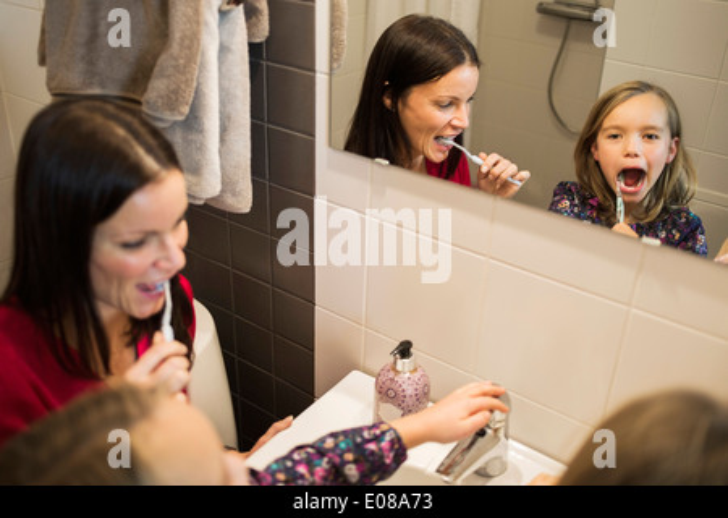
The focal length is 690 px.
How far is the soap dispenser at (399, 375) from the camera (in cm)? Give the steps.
Edges: (402, 340), (402, 416)
Actual size ≈ 11.7 cm
Apparent size = 416 - 340 = 76 px
Distance = focal length × actual size / apparent size = 690 × 11.7 / 76 = 106.2 cm
